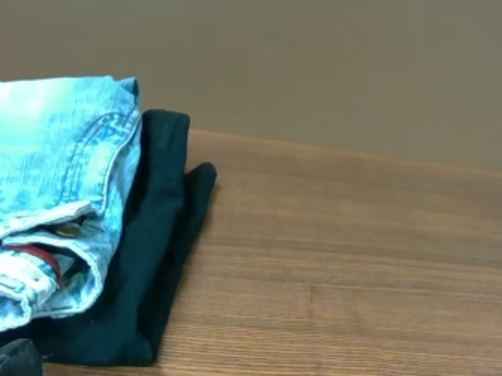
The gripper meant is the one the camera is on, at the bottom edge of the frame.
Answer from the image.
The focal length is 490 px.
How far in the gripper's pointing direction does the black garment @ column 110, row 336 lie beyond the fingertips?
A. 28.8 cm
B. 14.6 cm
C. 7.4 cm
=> B.
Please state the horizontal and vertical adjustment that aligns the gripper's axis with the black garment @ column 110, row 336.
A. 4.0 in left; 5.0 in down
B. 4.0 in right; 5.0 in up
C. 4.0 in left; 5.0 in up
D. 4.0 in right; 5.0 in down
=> A.
